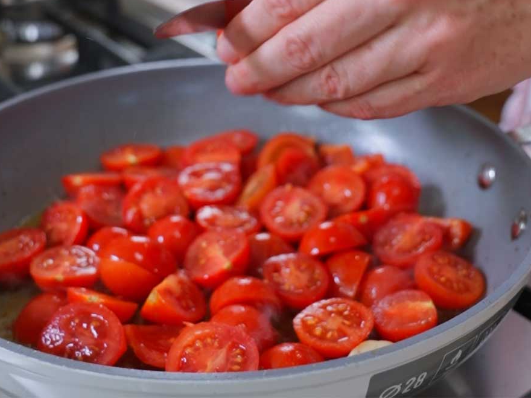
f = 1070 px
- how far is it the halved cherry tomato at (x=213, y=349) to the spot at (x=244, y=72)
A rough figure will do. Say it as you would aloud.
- Thirteen centimetres.
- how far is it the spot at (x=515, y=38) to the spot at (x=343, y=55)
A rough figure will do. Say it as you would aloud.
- Seven centimetres.
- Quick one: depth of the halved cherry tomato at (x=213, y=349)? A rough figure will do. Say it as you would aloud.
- Forty-two centimetres.
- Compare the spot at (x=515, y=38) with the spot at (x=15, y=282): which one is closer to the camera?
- The spot at (x=515, y=38).
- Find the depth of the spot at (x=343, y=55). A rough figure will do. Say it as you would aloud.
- Forty-four centimetres.
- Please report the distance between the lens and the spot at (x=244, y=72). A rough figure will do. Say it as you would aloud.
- Forty-seven centimetres.
